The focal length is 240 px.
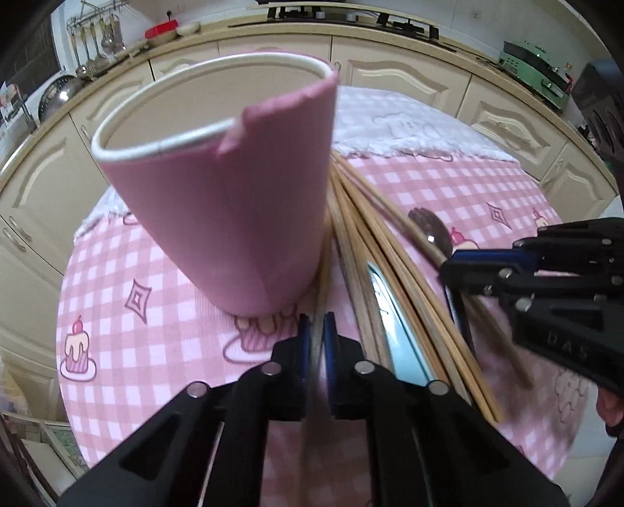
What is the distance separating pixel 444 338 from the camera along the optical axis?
0.115 m

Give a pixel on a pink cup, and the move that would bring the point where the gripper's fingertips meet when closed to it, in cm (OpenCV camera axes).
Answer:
(230, 218), offset (-2.1, -4.5, -7.3)

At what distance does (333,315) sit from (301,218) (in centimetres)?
6.3

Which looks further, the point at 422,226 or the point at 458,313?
the point at 422,226

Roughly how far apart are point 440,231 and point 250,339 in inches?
5.82

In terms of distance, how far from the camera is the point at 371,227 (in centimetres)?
15.2

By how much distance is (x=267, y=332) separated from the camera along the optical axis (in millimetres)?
125

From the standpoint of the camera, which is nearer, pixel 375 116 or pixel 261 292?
pixel 261 292

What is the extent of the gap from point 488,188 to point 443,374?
0.198 m

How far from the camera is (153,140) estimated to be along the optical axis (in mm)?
75

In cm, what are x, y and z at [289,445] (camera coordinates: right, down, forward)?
(-1.2, 9.3, 9.5)

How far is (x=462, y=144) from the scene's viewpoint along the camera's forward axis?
0.227m

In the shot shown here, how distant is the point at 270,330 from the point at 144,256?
0.110 m

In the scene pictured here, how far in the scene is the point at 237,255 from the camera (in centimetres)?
7.2

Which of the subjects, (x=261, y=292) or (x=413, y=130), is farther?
(x=413, y=130)

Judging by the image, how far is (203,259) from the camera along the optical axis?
0.235 ft

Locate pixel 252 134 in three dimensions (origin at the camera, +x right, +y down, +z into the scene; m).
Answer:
(-0.012, -0.025, 0.042)

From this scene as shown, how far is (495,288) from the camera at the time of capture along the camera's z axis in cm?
9.4
